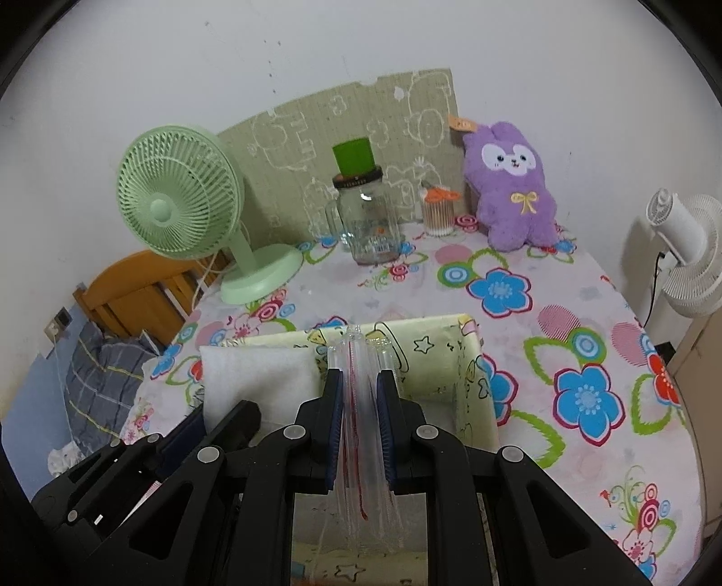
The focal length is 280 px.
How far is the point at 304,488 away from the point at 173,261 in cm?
72.7

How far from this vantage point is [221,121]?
40.2 cm

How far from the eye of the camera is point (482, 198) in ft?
1.209

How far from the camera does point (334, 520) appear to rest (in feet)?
0.547

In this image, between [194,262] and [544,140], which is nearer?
[544,140]

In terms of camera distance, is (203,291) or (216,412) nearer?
(216,412)

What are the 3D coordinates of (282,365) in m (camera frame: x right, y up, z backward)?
(-0.042, -0.032, -0.150)

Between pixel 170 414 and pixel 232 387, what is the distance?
0.269 m

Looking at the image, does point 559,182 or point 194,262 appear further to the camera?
point 194,262

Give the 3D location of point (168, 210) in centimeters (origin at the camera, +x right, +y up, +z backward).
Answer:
(-25.2, 13.0, -28.7)

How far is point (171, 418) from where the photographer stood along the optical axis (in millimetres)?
289

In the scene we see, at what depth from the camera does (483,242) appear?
0.402m

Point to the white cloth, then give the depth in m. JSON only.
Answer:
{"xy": [256, 378], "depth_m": 0.138}

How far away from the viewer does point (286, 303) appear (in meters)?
0.414

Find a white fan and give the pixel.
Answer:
(686, 252)

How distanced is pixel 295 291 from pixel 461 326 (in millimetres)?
315

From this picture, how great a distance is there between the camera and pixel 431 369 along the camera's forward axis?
0.644 ft

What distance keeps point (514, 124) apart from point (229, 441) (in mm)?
570

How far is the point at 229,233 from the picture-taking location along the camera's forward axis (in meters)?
0.361

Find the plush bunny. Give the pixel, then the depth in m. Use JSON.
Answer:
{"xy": [515, 189], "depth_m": 0.327}
